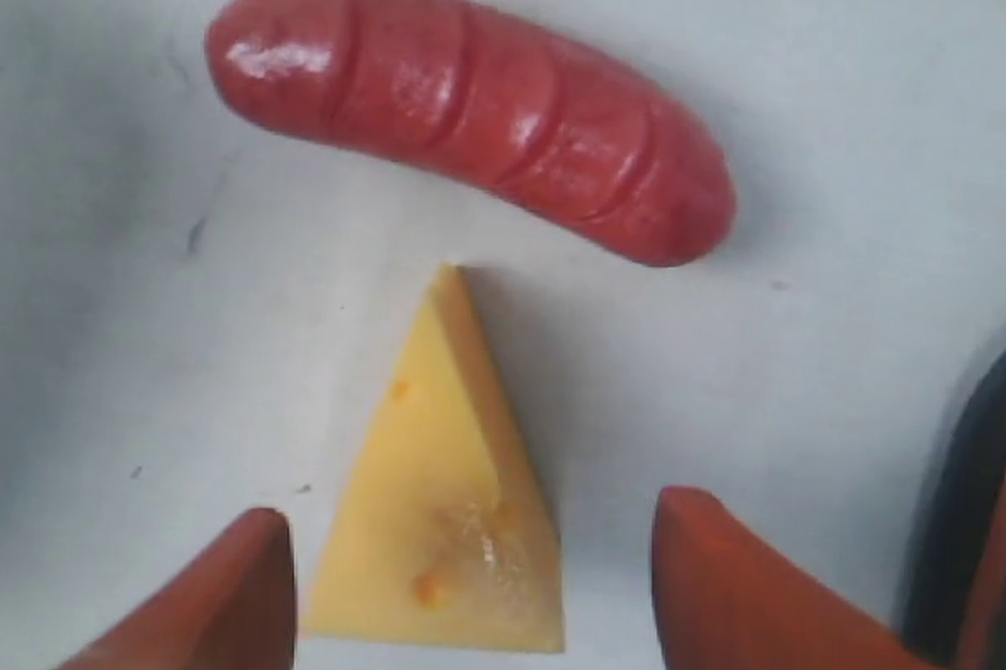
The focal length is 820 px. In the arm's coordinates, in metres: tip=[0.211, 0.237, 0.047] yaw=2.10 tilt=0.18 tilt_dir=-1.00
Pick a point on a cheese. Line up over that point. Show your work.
Cheese: at (443, 548)
Going straight down, the gripper lands at: (509, 451)
Error right in the image ≈ -0.011 m
Error up in the image ≈ -0.018 m
Image right, in the arm's axes = (cos(yaw), sin(yaw)) = (cos(2.10), sin(2.10)) = (-0.505, 0.863)
Image up, in the arm's axes = (-sin(yaw), cos(yaw)) = (-0.863, -0.505)
Move = error right × image right + error up × image up = -0.011 × (-0.505, 0.863) + (-0.018) × (-0.863, -0.505) = (0.021, 0.000) m
Target = tip + move = (0.211, 0.237) + (0.021, 0.000) = (0.232, 0.237) m
Distance to move = √(0.021² + 0.000²) = 0.021 m
Lined up before moving (within 0.02 m)? 0.021 ≥ 0.02, so no
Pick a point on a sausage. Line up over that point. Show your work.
Sausage: at (440, 82)
Going straight down, the gripper lands at: (509, 451)
Error right in the image ≈ -0.015 m
Error up in the image ≈ 0.066 m
Image right, in the arm's axes = (cos(yaw), sin(yaw)) = (cos(2.10), sin(2.10)) = (-0.505, 0.863)
Image up, in the arm's axes = (-sin(yaw), cos(yaw)) = (-0.863, -0.505)
Move = error right × image right + error up × image up = -0.015 × (-0.505, 0.863) + 0.066 × (-0.863, -0.505) = (-0.049, -0.046) m
Target = tip + move = (0.211, 0.237) + (-0.049, -0.046) = (0.162, 0.191) m
Distance to move = √((-0.049)² + (-0.046)²) = 0.067 m
Lined up before moving (within 0.02 m)? 0.067 ≥ 0.02, so no
